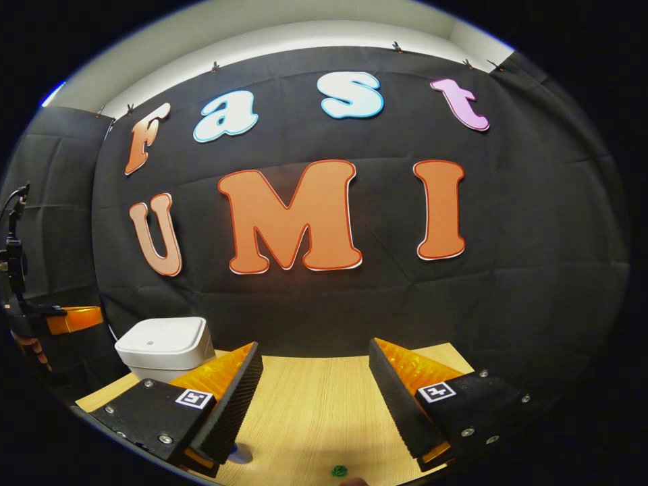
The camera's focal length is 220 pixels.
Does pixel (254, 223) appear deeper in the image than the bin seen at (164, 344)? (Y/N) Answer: Y.
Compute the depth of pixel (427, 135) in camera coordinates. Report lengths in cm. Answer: Roughly 48.8 centimetres from the viewpoint.
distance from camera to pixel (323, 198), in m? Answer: 0.502 metres, roughly.
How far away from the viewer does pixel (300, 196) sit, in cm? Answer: Roughly 50.7 centimetres.
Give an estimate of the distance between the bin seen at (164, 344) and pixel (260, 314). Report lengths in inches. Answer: It comes to 11.8 inches.
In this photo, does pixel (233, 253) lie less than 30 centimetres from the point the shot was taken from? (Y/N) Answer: N.
